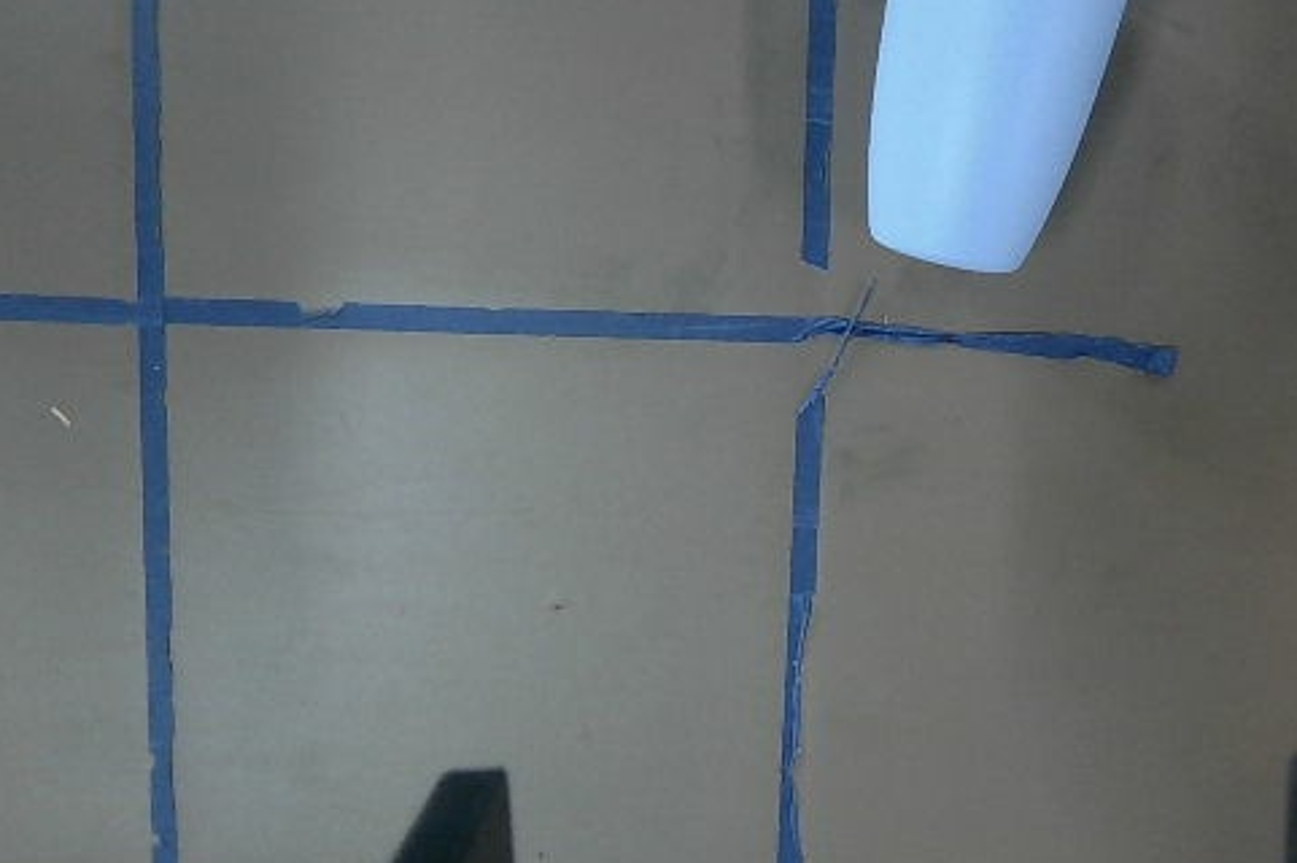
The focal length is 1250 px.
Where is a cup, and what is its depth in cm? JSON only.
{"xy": [1004, 12], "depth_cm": 38.5}
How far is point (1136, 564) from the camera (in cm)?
47.5
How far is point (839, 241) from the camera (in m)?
0.462
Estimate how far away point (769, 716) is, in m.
0.480
